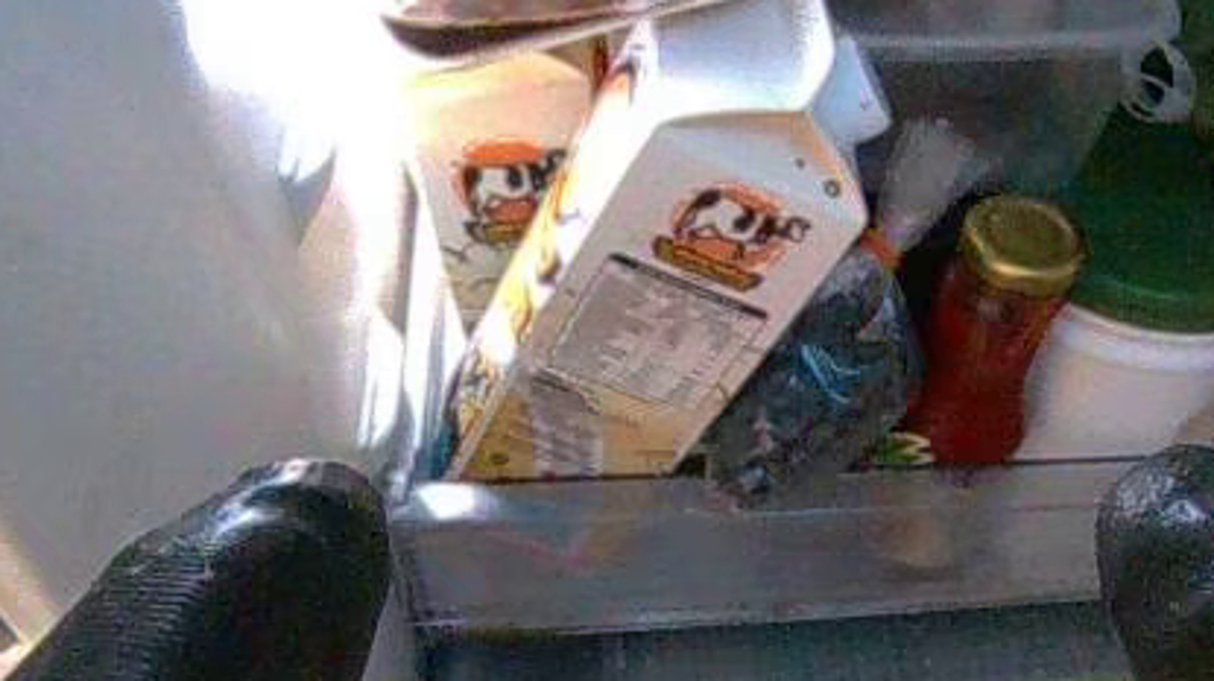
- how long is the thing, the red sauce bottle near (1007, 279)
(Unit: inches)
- 3.7 in
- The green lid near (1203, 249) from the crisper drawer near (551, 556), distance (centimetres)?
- 24.3 cm
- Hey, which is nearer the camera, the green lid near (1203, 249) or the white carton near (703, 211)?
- the white carton
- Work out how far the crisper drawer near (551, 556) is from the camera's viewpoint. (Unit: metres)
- 0.425 m
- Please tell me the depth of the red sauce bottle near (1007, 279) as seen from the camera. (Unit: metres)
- 0.357 m
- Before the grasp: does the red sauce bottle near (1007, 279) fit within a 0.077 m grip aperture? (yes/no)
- yes
